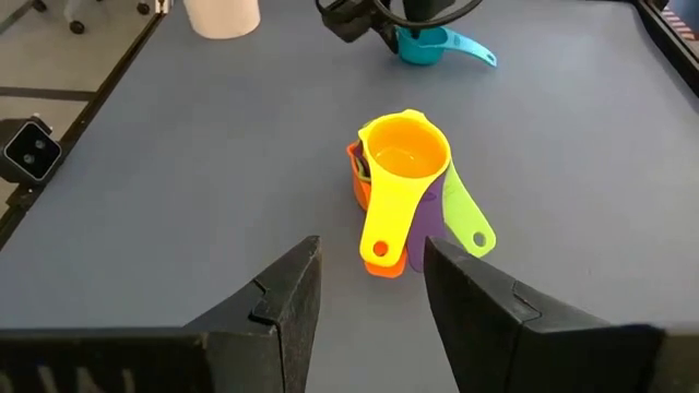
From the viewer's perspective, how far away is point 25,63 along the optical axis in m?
1.955

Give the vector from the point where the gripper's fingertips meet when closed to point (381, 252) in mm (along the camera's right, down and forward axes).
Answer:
(14, 20, 143)

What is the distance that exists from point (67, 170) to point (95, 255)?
113 millimetres

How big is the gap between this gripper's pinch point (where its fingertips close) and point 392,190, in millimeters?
158

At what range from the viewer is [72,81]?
73.54 inches

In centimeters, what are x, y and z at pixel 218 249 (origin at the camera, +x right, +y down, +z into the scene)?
(-10.9, 4.4, 30.3)

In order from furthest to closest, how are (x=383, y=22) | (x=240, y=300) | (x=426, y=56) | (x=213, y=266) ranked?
(x=426, y=56), (x=383, y=22), (x=213, y=266), (x=240, y=300)

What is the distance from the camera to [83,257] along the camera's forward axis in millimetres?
297

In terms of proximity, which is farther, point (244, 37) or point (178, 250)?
point (244, 37)

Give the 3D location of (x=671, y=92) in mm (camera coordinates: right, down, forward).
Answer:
(407, -133, 445)

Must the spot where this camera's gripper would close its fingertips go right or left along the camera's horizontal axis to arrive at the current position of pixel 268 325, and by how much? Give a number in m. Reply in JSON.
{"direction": "left", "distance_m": 0.024}

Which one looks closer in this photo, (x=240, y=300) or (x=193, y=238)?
(x=240, y=300)

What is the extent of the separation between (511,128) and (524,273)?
0.176 metres

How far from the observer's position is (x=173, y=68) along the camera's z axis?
454 millimetres

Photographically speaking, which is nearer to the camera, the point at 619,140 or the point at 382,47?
the point at 619,140

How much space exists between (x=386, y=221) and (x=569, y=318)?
0.194 meters

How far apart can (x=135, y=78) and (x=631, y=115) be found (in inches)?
23.66

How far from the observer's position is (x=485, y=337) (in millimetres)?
70

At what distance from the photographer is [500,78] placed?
0.455 meters

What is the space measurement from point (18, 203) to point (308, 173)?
0.872 feet

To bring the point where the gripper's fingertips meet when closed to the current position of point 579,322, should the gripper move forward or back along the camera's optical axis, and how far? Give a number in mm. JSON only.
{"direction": "back", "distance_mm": 50}

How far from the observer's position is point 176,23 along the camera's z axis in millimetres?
520

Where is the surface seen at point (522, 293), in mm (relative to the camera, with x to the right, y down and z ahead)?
(34, 19, 70)

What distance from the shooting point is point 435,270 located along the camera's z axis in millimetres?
96

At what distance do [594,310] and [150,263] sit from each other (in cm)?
36.3

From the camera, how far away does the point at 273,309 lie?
0.065 metres

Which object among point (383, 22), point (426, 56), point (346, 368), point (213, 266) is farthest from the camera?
point (426, 56)
